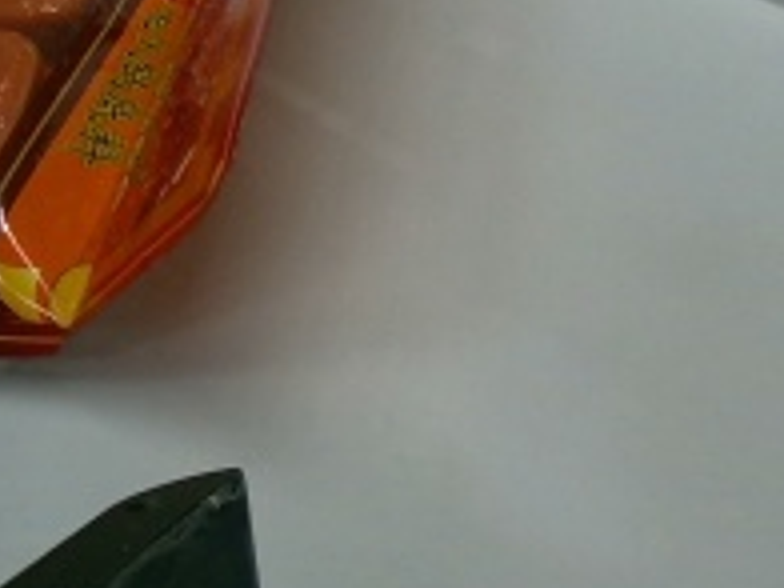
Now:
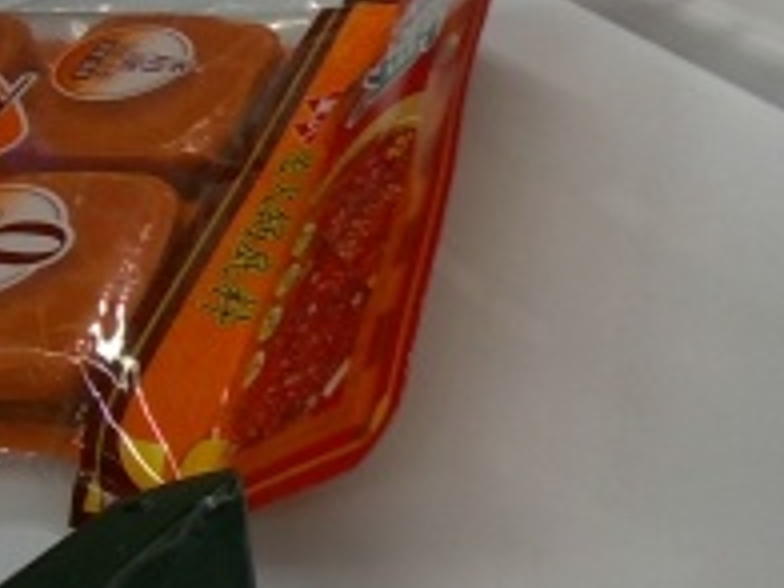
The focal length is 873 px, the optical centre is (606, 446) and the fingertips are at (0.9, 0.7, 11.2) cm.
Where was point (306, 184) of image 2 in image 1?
[170, 38]
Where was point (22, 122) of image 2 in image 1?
out of view
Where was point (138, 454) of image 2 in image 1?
[8, 283]
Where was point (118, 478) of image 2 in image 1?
out of view
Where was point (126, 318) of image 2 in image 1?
out of view
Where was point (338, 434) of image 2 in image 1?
[186, 203]
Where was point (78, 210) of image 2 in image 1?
out of view
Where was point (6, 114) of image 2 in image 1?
out of view
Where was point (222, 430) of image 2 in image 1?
[92, 257]
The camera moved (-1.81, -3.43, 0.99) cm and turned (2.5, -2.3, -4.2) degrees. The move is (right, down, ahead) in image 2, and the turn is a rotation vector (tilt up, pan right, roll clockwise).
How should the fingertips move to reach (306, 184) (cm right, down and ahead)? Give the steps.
In image 1: (170, 38)
Lens distortion: small
With the camera's turn undone = (170, 38) rotated by (-2.5, 2.3, 4.2) degrees = (249, 62)
Disparity in y = 62 − 184 = -122 px
Pixels from centre = 62 − 446 = -384 px
Depth = (focal length × move down − pixels from centre × move ahead) / disparity = (873 × (-3.43) − (-384) × 0.99) / (-122) = (-2994.39 − (-380.16)) / (-122) = -2614.23 / (-122) = 21.4 cm
Right of the camera = (x − centre x) × depth / focal length = (306 − 606) × 21.4 / 873 = -7.4 cm
Down from the camera = (y − centre y) × depth / focal length = (184 − 446) × 21.4 / 873 = -6.4 cm
Offset = (right, down, depth) − fingertips = (-7.4, -6.4, 21.4) − (0.9, 0.7, 11.2) = (-8.3, -7.1, 10.2) cm
Between the fingers? no
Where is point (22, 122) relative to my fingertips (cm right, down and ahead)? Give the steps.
In image 1: out of view, so can't triangulate
Depth ≈ 20.9 cm
Right of the camera ≈ -14.2 cm
Down from the camera ≈ -7.9 cm
Offset = (right, down, depth) − fingertips = (-14.2, -7.9, 20.9) − (0.9, 0.7, 11.2) = (-15.1, -8.6, 9.7) cm
Between the fingers? no
